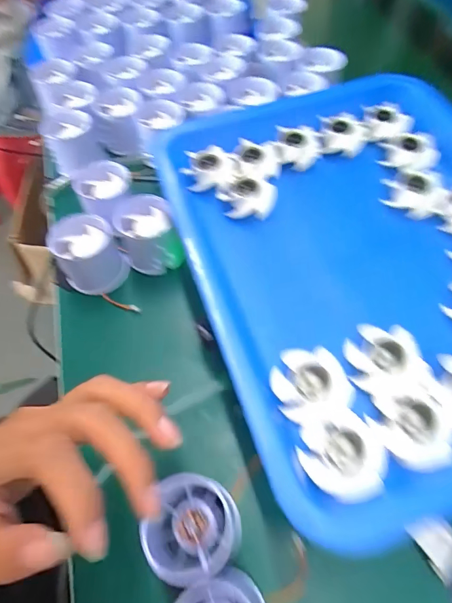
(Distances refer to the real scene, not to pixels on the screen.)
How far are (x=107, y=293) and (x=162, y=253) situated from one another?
2.54 inches

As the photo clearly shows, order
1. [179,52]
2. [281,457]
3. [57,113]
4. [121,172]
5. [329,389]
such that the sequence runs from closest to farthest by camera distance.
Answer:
[281,457]
[329,389]
[121,172]
[57,113]
[179,52]

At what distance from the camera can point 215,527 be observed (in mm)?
240

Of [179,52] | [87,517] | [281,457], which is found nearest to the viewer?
[87,517]

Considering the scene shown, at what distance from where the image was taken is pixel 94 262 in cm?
36.4

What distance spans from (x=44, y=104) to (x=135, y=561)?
1.555 feet

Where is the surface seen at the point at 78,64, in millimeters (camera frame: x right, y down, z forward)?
(-180, -291, 470)

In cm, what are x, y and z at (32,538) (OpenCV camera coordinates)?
(-7.6, 9.3, 15.1)

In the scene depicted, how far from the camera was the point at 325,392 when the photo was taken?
0.22 m

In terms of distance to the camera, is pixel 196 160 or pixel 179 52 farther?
pixel 179 52

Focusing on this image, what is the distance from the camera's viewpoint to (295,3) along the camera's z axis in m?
0.53

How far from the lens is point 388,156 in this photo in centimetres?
34.1

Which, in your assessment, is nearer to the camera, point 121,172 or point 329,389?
point 329,389

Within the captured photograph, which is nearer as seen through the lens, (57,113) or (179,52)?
(57,113)

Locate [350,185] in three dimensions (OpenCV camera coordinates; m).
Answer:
(0.109, -0.101, 0.330)

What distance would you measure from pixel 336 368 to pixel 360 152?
0.719ft

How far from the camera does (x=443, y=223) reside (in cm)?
29.5

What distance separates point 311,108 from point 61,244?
264 millimetres

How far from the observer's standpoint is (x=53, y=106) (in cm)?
43.8

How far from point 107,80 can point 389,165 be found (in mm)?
340

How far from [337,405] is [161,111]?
1.243 ft

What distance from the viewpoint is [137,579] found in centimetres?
26.1

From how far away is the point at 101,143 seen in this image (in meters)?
0.45
